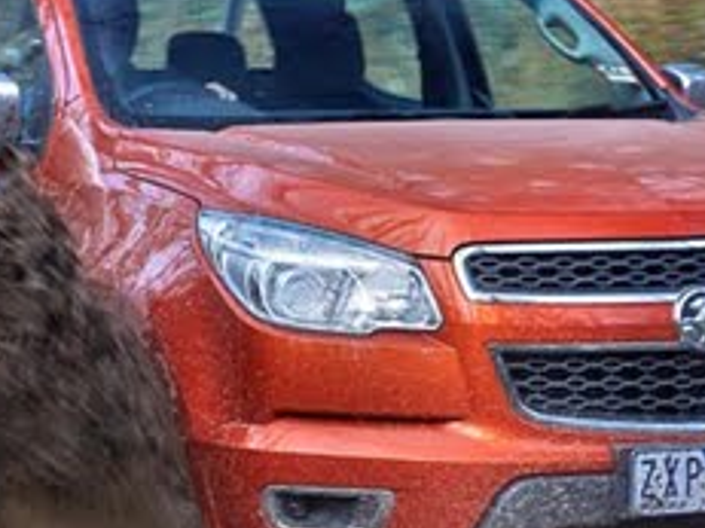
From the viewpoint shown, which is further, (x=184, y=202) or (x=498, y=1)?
(x=498, y=1)

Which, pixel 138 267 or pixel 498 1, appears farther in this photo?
pixel 498 1

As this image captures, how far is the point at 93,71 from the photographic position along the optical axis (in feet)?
20.6

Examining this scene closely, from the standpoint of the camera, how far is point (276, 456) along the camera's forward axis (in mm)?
5392

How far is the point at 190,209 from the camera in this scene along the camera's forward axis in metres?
5.64

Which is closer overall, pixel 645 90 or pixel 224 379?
pixel 224 379

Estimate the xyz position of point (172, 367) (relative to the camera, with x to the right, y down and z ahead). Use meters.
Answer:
(-0.37, 0.21, 5.55)

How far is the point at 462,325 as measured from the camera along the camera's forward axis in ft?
17.7

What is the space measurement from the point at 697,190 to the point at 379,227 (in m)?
0.70

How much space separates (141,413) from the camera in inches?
223

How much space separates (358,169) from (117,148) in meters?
0.61

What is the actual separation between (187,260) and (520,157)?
31.2 inches

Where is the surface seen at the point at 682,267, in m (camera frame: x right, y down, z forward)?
(0.67, 0.01, 5.56)

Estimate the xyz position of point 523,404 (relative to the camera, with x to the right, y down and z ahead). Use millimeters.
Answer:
(339, 278, 5442)

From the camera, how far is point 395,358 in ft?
17.7

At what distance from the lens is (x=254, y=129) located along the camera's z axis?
613 cm

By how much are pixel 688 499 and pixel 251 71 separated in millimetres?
1700

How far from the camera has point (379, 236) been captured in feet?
17.9

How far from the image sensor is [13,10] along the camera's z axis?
6.69m

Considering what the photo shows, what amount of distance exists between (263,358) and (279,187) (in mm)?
393

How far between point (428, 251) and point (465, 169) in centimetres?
38
